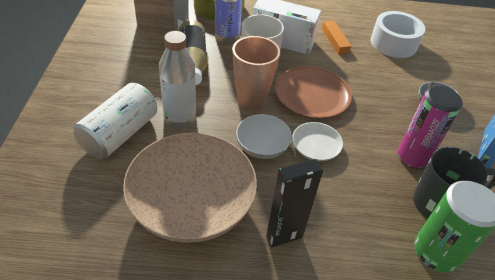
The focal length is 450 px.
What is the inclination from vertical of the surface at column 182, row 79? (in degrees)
0

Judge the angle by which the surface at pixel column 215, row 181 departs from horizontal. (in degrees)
26

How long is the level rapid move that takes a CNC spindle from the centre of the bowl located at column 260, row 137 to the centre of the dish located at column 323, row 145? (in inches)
4

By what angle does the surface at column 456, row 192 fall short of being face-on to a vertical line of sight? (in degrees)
0

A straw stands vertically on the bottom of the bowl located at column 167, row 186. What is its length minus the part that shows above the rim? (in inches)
2

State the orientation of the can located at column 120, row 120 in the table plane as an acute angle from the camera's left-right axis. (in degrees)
58

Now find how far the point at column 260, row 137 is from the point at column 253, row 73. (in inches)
4

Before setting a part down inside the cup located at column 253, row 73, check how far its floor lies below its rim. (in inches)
4

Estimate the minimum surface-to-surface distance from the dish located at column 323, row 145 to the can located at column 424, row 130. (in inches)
4

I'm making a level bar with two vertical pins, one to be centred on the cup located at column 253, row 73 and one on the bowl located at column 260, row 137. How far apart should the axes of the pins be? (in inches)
4

